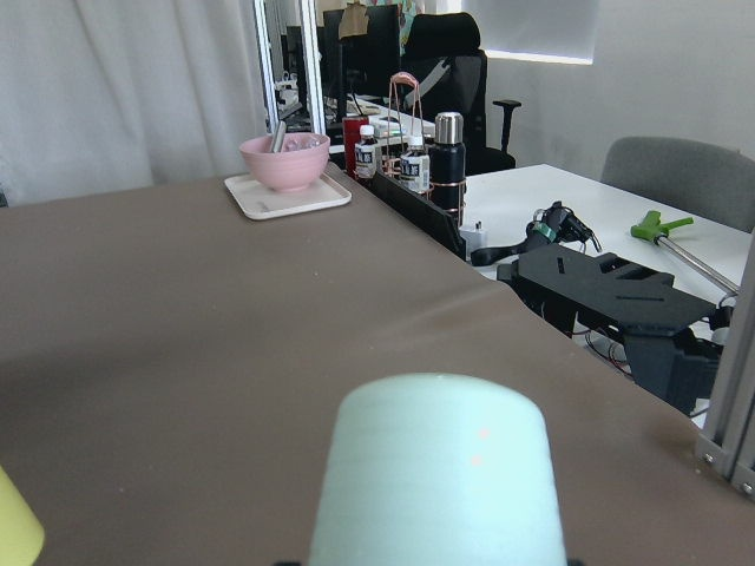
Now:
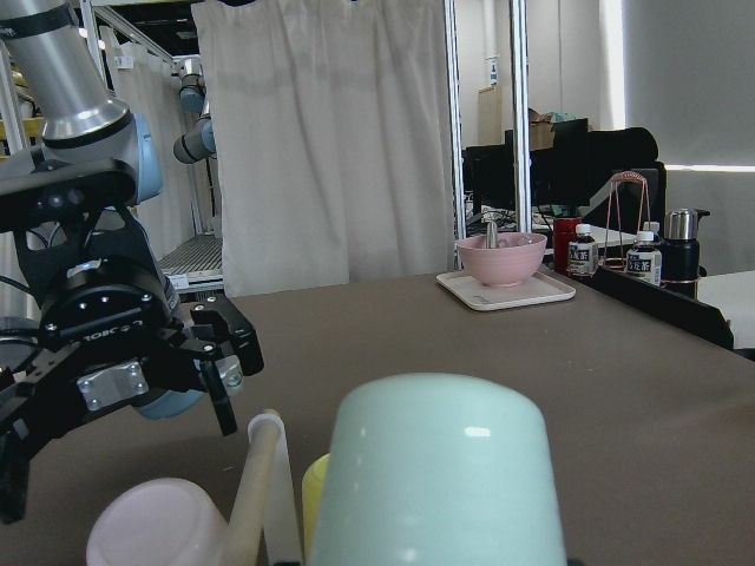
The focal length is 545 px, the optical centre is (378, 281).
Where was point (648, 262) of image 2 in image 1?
[416, 166]
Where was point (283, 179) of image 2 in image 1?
[59, 63]
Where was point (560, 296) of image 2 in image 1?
[338, 201]
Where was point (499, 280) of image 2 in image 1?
[284, 184]
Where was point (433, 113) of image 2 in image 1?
out of view
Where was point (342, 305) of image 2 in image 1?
[115, 217]
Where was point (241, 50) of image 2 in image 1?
out of view
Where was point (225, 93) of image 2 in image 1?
out of view
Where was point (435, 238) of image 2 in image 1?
[245, 132]
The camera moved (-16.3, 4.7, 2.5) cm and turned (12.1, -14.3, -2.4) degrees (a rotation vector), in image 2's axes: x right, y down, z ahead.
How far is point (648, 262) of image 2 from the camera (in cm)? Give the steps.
Match in image 1: (416, 166)
Lens distortion: small
With the camera's turn undone = (416, 166) rotated by (-12.1, 14.3, 2.4) degrees = (559, 285)
Parallax in x = 559 - 648 = -89 px
Pixels from centre = 559 - 378 = 181 px
Depth = (focal length * move right - pixels from centre * move ahead) / parallax = (545 * (-16.3) - 181 * 2.5) / (-89) = (-8883.5 - 452.5) / (-89) = -9336 / (-89) = 104.9 cm
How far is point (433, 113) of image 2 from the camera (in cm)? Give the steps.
Match in image 1: out of view, so can't triangulate
Depth by eye ~ 187.1 cm
